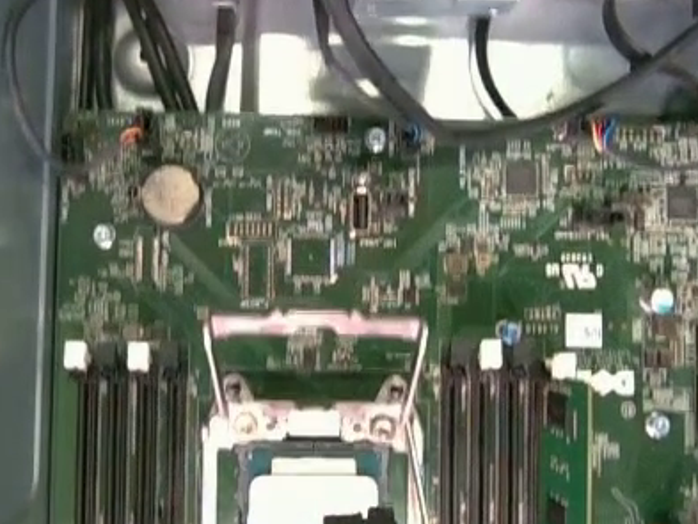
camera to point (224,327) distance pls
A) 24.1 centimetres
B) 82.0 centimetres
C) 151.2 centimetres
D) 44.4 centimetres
A

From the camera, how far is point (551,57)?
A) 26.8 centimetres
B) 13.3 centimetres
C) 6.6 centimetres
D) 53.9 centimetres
A

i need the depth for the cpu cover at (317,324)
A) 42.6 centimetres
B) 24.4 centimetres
B

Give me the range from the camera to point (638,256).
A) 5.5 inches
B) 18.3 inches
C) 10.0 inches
C

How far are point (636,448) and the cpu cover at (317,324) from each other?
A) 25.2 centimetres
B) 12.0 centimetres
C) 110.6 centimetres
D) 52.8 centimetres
B

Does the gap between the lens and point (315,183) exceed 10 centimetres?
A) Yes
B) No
A

